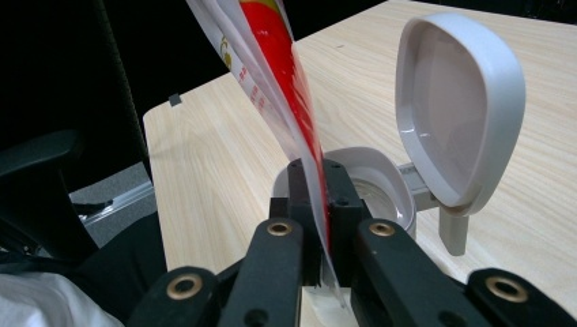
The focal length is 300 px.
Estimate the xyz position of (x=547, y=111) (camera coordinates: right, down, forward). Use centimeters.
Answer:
(26.7, -5.4, 30.2)

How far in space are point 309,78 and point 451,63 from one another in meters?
0.38

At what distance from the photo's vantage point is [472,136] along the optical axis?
0.12m

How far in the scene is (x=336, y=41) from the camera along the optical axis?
566 millimetres

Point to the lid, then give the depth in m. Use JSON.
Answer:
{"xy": [456, 108], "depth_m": 0.127}

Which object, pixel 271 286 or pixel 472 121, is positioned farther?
pixel 472 121

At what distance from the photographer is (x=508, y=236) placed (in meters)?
0.22

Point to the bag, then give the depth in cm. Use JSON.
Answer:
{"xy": [272, 61], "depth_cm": 8.0}

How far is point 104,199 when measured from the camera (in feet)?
4.59

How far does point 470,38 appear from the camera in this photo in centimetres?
9.6

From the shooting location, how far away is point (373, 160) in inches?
7.16

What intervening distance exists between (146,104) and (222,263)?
3.621 feet

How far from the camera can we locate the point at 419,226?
0.25 metres

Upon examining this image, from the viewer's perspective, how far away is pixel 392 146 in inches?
12.75

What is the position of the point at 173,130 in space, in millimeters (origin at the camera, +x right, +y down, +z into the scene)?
(-187, -54, 481)

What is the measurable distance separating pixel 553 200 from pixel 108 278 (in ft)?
1.56

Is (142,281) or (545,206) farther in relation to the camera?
(142,281)

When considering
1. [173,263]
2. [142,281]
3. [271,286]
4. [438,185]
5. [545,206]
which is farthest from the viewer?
[142,281]

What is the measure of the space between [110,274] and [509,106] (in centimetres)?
44.5
